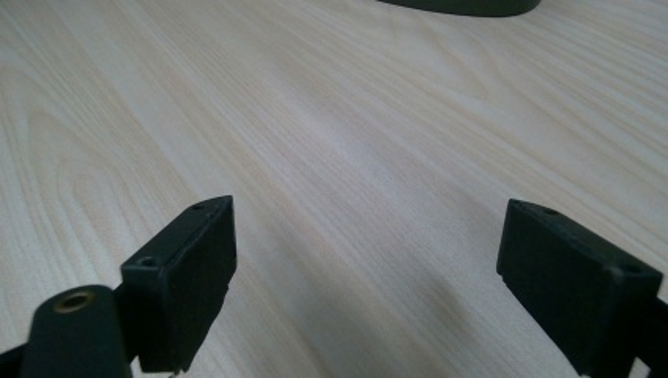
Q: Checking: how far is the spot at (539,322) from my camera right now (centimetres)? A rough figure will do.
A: 8
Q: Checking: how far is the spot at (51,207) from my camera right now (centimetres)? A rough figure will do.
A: 15
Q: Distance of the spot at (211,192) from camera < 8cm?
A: no
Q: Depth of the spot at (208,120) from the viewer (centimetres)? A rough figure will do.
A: 17
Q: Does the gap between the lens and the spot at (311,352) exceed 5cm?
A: yes
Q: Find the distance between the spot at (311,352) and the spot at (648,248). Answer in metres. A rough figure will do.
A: 0.13
